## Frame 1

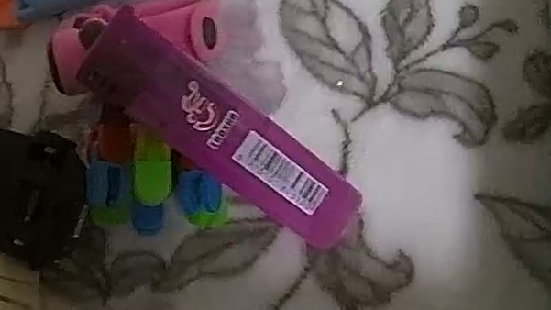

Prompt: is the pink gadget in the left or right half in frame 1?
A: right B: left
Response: B: left

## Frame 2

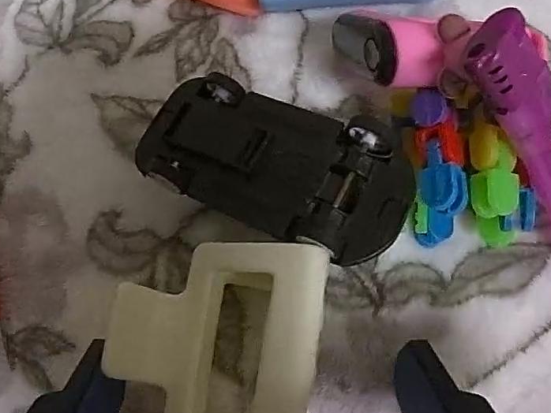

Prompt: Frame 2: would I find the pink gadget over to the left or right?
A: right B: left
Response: A: right

